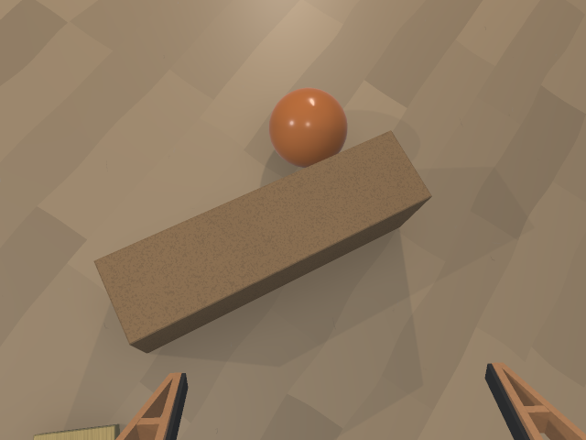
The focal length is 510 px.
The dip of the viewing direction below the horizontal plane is 70°.
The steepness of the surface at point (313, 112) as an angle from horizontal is 7°.
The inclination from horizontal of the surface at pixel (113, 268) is 0°.
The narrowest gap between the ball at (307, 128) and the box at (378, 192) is 1.2 centimeters.
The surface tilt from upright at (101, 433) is 89°.
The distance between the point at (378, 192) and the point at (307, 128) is 7.8 centimeters.
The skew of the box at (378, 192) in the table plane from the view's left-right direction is 28°.
